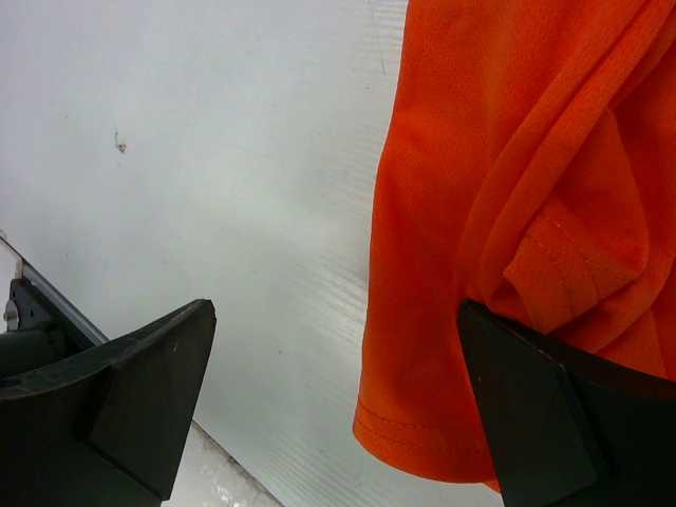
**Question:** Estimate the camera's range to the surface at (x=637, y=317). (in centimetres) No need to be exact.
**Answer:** 11cm.

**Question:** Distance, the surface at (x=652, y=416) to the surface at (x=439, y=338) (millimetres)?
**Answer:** 85mm.

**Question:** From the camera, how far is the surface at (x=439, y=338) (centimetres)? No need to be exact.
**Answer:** 14cm.

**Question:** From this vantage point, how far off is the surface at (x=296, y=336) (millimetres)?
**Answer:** 201mm.

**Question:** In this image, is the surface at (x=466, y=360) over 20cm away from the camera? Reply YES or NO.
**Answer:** NO.

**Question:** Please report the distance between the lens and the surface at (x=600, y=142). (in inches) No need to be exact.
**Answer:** 4in.

